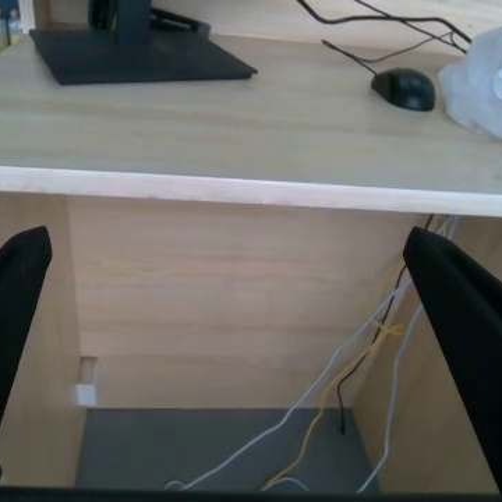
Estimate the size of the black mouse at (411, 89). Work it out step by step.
Real size ≈ 7.2 cm
Edge pixels: (372, 80), (435, 95)
Apparent size = √((435 - 372)² + (95 - 80)²) = 65 px
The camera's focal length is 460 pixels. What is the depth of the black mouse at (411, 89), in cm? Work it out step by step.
Depth = focal length × real size / apparent size = 460 × 7.2 / 65 = 51.0 cm
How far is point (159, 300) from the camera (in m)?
1.006
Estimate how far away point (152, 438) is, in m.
1.180
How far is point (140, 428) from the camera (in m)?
1.197
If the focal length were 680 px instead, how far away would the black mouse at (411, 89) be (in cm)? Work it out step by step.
Depth = focal length × real size / apparent size = 680 × 7.2 / 65 = 75.3 cm
